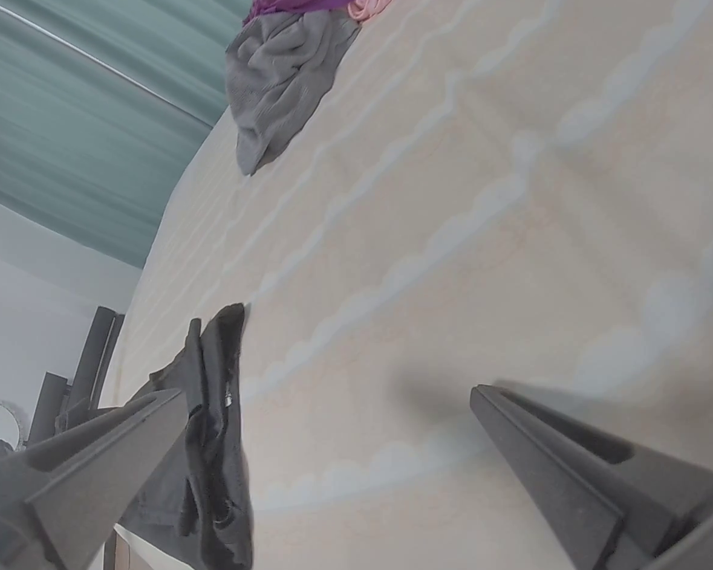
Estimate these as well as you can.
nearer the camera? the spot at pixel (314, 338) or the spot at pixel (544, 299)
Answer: The spot at pixel (544, 299).
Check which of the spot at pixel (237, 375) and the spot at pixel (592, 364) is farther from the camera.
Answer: The spot at pixel (237, 375).
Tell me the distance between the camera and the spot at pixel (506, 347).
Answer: Approx. 10.5 cm.
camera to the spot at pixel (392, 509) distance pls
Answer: Approx. 11.1 cm.
